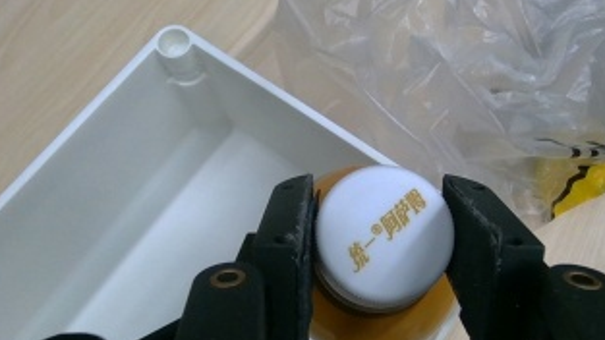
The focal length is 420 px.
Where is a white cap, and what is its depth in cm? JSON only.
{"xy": [383, 217], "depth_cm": 9.1}
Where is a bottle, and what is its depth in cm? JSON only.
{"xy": [383, 294], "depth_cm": 8.7}
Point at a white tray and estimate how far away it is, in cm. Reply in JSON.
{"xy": [132, 205], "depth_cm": 26.1}
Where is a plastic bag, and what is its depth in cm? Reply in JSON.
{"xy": [491, 60], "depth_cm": 21.9}
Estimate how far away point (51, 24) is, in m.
0.302
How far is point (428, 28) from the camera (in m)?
0.206
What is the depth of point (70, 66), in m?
0.293
